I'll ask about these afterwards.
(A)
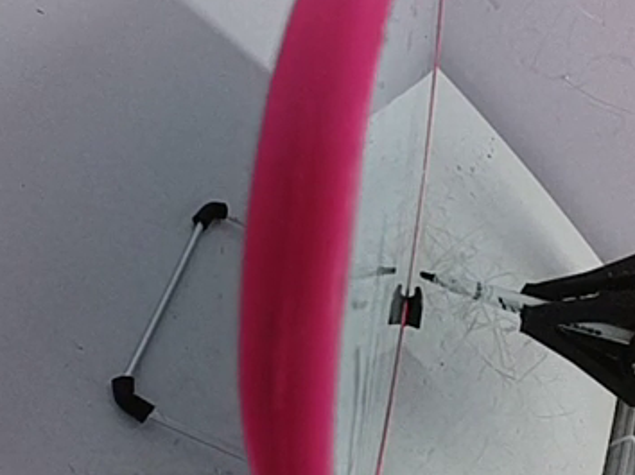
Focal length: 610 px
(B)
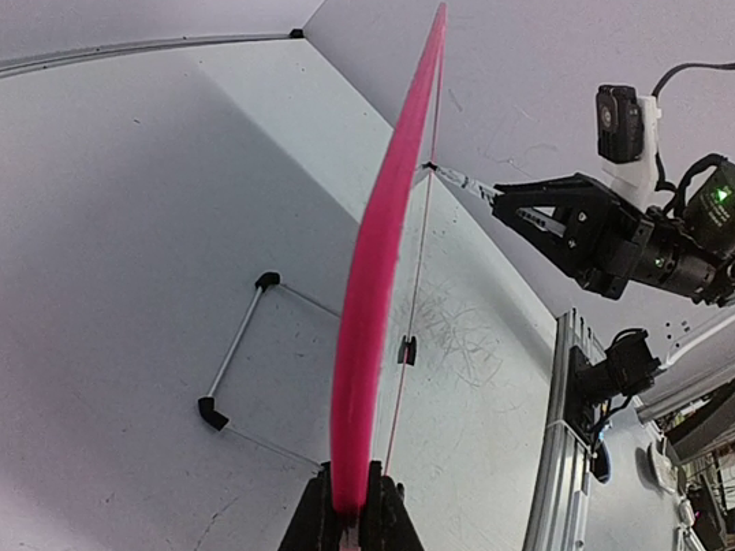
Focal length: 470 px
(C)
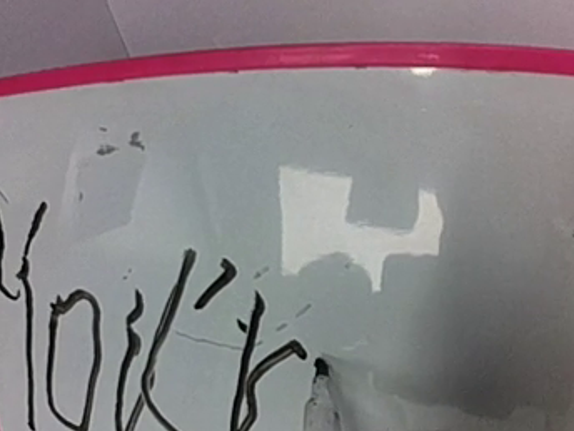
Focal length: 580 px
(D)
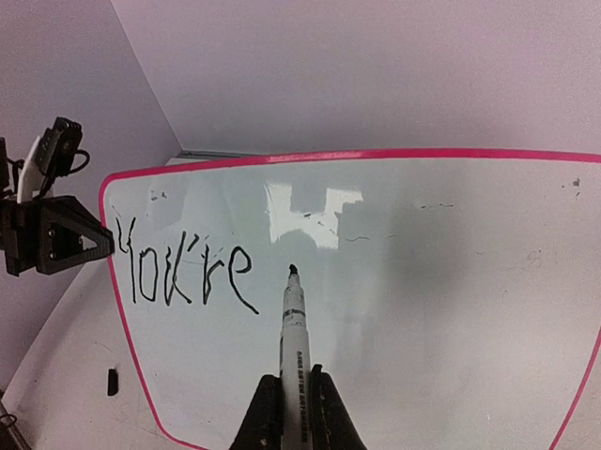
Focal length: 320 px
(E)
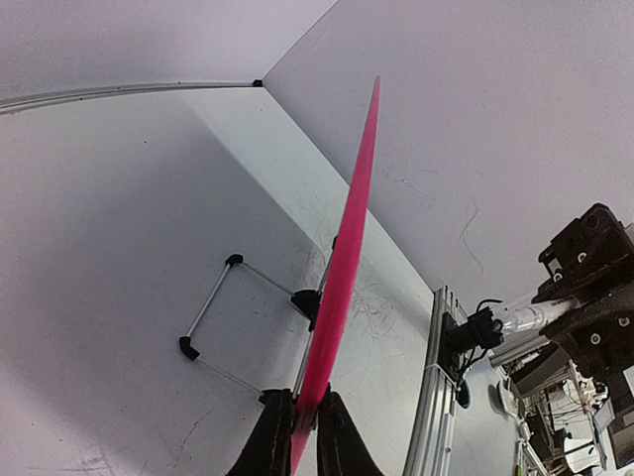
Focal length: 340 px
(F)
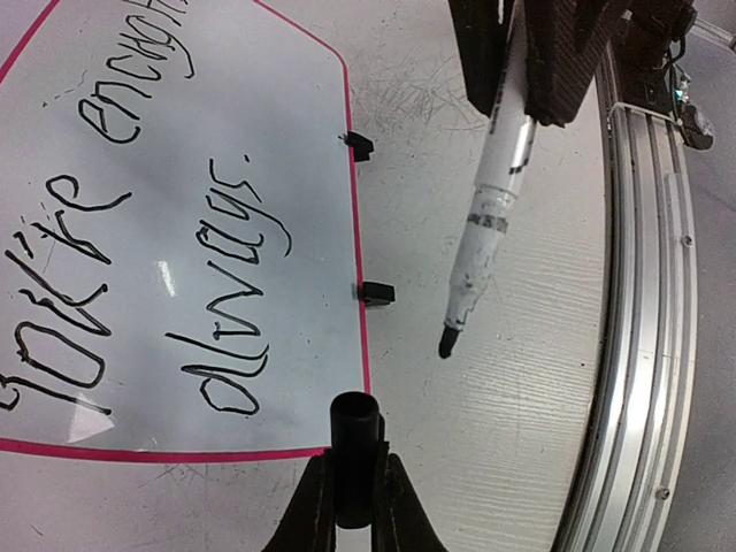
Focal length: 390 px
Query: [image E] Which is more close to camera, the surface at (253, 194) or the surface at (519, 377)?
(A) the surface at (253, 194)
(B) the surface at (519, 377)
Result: A
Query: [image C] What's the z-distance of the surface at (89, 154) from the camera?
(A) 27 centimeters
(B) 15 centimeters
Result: B
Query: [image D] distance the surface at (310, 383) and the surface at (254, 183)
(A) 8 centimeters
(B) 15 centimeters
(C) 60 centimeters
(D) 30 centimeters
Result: B
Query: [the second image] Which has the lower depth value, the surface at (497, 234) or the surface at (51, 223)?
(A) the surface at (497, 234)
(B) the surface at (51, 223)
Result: B
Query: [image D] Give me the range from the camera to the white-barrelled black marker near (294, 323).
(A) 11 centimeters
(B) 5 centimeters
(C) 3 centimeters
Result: A
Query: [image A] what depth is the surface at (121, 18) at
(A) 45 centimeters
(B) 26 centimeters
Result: A
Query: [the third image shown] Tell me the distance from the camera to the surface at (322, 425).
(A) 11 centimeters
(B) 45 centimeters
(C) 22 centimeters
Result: A
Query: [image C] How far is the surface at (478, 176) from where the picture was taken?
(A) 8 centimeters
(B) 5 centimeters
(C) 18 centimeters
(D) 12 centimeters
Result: D
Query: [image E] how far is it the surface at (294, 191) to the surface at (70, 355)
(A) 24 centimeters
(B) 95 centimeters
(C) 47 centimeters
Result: C
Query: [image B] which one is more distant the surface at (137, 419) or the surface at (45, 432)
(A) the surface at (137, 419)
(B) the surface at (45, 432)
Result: A
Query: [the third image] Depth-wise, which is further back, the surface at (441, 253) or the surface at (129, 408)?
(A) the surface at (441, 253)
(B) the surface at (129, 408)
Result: B
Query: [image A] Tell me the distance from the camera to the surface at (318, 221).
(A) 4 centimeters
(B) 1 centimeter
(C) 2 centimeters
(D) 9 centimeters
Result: A
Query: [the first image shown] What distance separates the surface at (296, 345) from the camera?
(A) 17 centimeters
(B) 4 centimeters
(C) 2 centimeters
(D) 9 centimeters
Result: B
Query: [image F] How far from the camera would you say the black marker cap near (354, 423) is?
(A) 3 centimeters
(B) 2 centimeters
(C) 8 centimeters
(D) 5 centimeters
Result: C
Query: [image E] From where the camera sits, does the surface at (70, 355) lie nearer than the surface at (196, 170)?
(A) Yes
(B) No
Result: A
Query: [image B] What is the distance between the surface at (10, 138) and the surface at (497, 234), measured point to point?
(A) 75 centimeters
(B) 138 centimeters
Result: A
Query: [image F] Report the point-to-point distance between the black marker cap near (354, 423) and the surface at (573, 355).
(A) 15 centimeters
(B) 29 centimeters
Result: B
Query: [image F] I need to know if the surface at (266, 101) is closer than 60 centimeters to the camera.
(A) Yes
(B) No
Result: A
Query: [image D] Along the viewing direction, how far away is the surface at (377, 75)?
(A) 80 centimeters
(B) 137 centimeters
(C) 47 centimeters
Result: C
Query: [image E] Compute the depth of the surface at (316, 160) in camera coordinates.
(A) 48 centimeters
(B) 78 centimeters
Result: B
